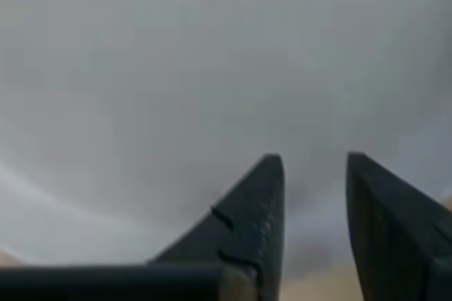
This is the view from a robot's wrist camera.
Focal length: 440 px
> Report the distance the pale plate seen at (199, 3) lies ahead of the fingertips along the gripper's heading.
32 mm
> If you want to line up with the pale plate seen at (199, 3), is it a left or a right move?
left
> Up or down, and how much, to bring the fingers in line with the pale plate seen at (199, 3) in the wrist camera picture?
37 mm up
